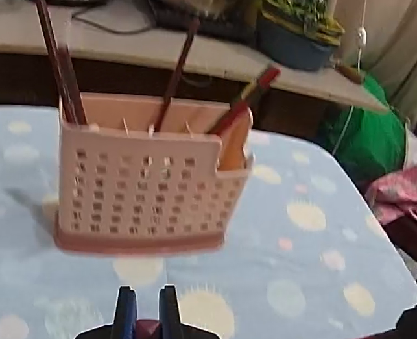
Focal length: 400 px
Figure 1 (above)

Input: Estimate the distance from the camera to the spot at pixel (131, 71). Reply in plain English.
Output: The spot at pixel (131, 71) is at a depth of 87.9 cm.
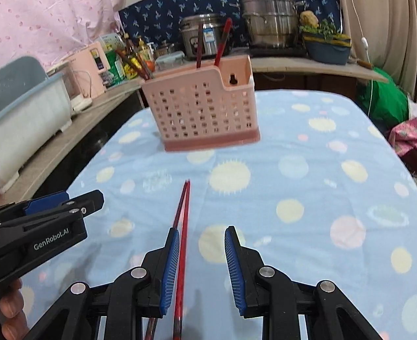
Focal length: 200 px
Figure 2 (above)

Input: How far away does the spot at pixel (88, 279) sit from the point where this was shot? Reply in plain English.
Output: In this image, the depth of the spot at pixel (88, 279) is roughly 20.5 cm.
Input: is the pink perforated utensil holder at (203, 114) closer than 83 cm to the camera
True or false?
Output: true
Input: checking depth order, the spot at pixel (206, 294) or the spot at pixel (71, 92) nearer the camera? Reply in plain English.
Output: Of the spot at pixel (206, 294) and the spot at pixel (71, 92), the shallower in depth is the spot at pixel (206, 294).
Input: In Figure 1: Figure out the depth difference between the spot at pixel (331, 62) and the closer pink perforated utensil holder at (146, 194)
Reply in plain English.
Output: The range offset of the spot at pixel (331, 62) beyond the pink perforated utensil holder at (146, 194) is 81.8 cm.
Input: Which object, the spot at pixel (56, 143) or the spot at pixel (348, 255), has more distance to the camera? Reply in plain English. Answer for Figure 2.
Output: Of the two, the spot at pixel (56, 143) and the spot at pixel (348, 255), the farther is the spot at pixel (56, 143).
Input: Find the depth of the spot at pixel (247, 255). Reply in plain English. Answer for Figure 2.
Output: Along the camera's viewing axis, the spot at pixel (247, 255) is 8.9 cm out.
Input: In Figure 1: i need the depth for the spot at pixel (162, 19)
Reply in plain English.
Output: The depth at the spot at pixel (162, 19) is 96.3 cm.
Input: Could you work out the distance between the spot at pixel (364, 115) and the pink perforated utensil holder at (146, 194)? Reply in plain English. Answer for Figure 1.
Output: From the spot at pixel (364, 115) to the pink perforated utensil holder at (146, 194) it is 96.7 cm.
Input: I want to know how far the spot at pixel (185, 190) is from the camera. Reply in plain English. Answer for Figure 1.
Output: The distance from the camera to the spot at pixel (185, 190) comes out to 37.3 cm.
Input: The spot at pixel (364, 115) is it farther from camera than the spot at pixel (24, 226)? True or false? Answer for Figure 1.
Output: true
